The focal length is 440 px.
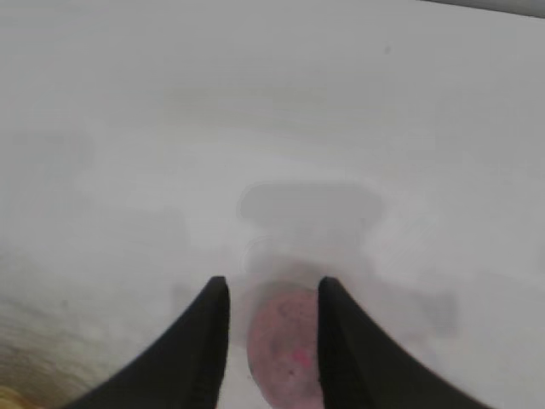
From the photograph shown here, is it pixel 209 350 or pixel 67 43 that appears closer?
pixel 209 350

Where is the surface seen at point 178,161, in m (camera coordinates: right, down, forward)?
(-0.066, -0.023, 0.296)

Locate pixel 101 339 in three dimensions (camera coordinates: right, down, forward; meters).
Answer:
(-0.111, 0.093, 0.283)

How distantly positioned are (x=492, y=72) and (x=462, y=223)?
4.02 inches

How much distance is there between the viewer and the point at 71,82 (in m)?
0.315

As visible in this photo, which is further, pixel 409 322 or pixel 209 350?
pixel 409 322

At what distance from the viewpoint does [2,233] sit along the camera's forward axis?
0.300 meters

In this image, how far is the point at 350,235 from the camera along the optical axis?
10.93 inches

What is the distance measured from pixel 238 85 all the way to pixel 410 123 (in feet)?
0.388

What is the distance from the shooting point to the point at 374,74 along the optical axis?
0.295 meters

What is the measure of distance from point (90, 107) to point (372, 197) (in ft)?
0.670

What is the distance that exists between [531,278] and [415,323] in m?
0.074

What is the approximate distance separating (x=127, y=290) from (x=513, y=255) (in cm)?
24.2

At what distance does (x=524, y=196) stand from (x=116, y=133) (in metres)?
0.269

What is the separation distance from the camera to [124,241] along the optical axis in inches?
11.45

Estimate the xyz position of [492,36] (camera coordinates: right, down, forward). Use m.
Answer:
(0.145, -0.106, 0.294)

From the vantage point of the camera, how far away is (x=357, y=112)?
29.1 cm

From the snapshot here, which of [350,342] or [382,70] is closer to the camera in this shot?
[350,342]

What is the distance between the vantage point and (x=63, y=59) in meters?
0.319

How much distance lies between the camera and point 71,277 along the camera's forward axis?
0.291m

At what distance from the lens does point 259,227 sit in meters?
0.284
